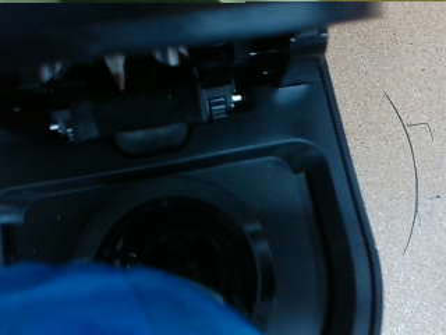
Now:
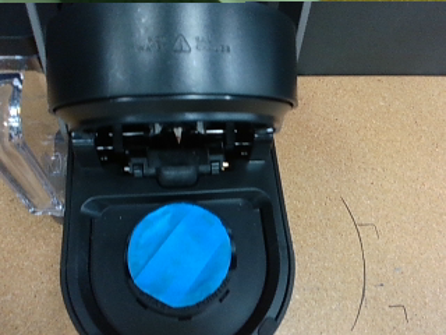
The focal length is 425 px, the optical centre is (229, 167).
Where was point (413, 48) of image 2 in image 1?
out of view
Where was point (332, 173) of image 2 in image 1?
[372, 62]
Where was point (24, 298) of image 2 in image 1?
hidden
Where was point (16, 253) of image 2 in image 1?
out of view
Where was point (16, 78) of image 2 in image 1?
out of view
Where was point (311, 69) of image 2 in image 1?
out of view
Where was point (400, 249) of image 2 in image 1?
out of view
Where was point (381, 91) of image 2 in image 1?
out of view
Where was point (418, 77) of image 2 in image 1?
out of view
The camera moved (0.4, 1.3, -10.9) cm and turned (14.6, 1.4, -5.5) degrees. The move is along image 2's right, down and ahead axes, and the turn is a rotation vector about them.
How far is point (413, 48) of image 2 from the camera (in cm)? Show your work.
Same point in image 1: out of view, so can't triangulate
Depth ≈ 58.7 cm
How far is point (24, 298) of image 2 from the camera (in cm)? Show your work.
Same point in image 1: hidden, so can't triangulate
Depth ≈ 45.5 cm
